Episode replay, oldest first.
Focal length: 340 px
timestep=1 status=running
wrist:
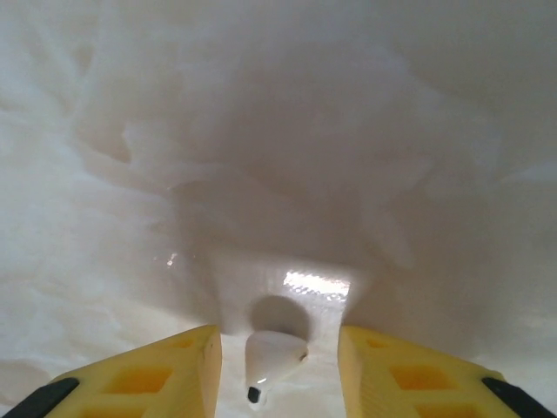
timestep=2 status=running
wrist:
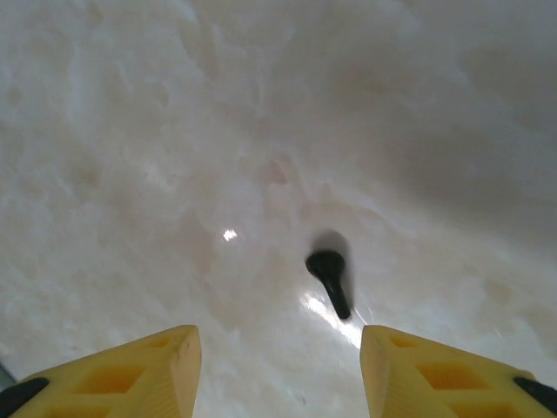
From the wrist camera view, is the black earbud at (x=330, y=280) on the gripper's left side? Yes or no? No.
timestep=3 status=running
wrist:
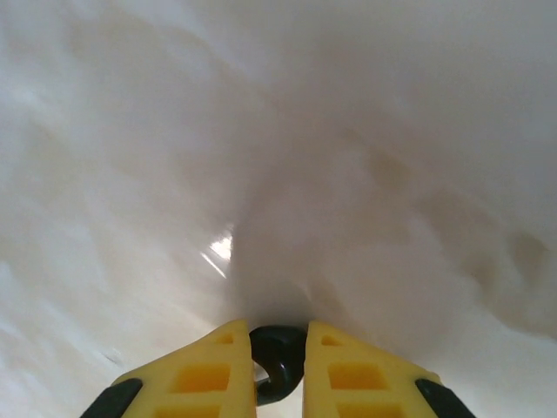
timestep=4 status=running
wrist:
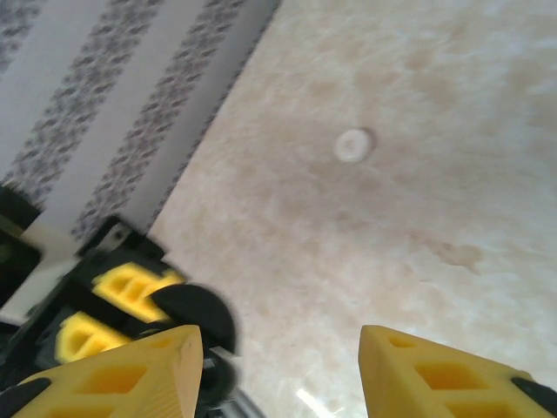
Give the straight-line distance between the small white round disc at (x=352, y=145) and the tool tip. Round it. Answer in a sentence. The separation between the fingertips and the small white round disc at (x=352, y=145) measures 40 cm.
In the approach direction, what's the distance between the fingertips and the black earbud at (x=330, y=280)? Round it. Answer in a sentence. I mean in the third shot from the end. Counting only the direction the gripper points, the black earbud at (x=330, y=280) is ahead of the jaw tips by 4 cm.
